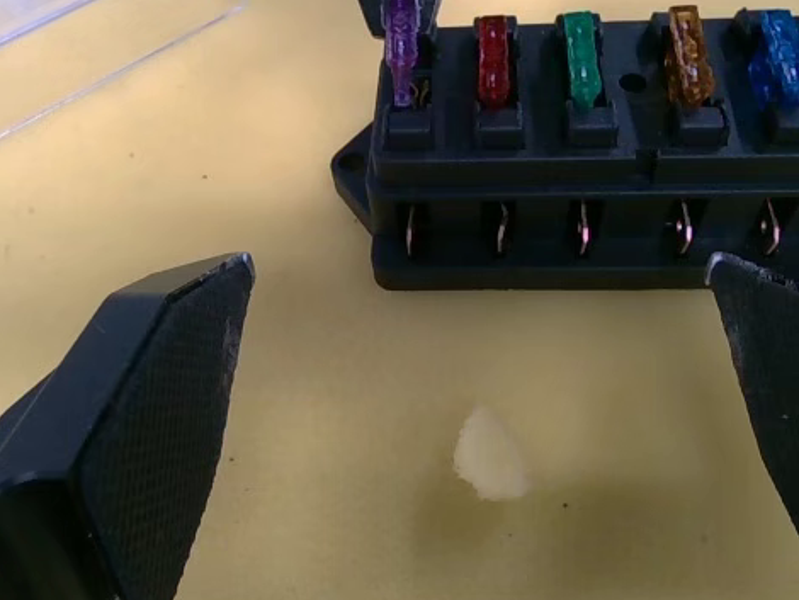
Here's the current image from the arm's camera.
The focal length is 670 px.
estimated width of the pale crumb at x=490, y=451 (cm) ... 1.1
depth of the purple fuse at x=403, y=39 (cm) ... 11.0
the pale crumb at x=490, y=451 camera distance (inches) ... 4.3
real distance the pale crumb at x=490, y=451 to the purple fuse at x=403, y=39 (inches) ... 2.7
